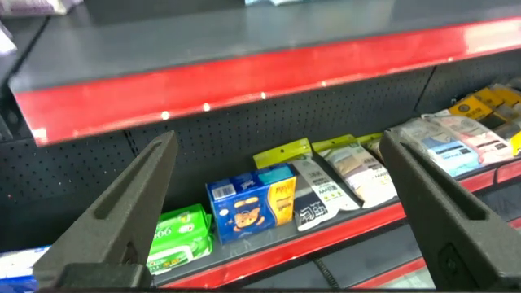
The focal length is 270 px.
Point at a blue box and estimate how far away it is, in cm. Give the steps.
Position in the image: (252, 196)
Opposite edges: (214, 214), (294, 191)
Apparent size = √((294 − 214)² + (214 − 191)²) = 83 px
Physical size ≈ 15.6 cm
Distance from the camera = focal length × physical size ÷ apparent size = 270 × 15.6 ÷ 83 = 50.7 cm
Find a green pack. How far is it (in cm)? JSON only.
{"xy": [183, 241], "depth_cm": 46.0}
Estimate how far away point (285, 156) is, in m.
0.700
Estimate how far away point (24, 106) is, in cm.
20.2
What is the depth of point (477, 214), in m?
0.083
